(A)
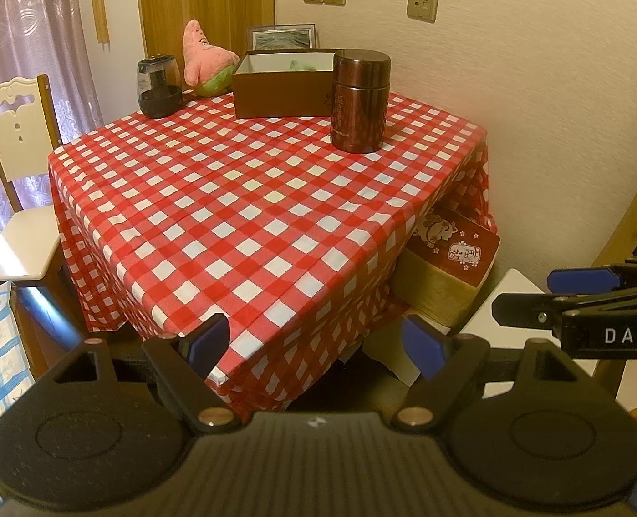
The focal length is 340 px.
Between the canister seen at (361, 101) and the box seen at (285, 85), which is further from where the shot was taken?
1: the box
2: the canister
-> 1: the box
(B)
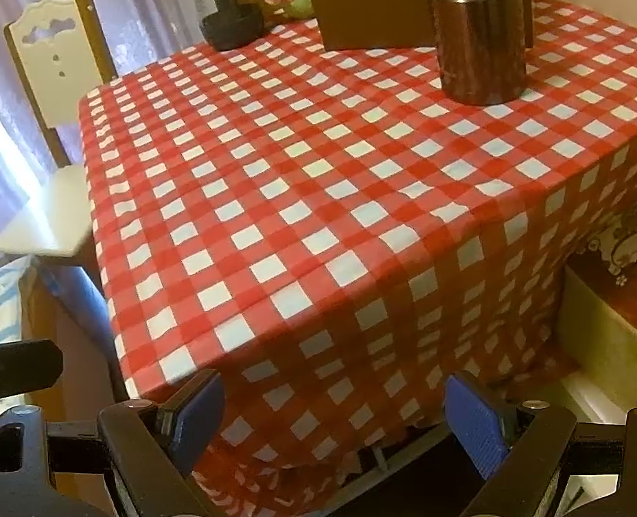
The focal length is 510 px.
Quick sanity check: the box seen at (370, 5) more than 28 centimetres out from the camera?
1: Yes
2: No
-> 1: Yes
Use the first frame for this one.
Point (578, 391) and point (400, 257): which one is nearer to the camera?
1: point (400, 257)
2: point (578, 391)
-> 2: point (578, 391)
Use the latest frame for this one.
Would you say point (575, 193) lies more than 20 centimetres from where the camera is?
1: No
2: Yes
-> 2: Yes
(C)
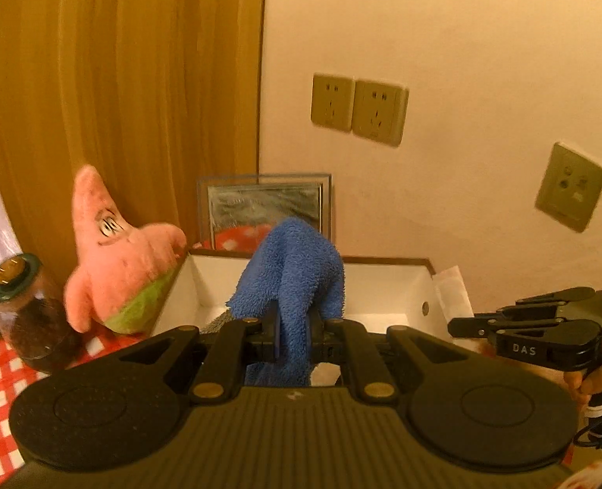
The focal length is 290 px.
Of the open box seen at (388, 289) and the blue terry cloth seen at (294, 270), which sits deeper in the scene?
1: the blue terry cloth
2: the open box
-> 2: the open box
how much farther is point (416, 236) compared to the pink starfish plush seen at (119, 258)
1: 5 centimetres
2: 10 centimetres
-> 2: 10 centimetres
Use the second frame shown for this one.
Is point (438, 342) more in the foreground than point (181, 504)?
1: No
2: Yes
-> 1: No
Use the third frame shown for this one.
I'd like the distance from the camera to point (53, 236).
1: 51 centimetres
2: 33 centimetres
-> 2: 33 centimetres
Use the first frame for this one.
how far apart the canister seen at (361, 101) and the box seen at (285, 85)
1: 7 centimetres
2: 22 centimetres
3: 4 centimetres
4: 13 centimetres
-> 2: 22 centimetres
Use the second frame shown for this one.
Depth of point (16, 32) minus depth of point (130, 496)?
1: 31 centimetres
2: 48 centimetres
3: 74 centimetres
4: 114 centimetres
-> 4: 114 centimetres
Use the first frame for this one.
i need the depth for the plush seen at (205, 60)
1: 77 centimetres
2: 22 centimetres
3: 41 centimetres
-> 1: 77 centimetres
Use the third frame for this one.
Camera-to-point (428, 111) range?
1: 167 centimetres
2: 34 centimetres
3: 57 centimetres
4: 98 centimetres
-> 2: 34 centimetres
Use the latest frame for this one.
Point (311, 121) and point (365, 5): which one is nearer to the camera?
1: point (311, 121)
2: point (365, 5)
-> 2: point (365, 5)
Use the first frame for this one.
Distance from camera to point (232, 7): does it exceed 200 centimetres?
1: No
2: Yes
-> 1: No
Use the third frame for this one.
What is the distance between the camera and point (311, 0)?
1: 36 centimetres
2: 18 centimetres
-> 1: 36 centimetres
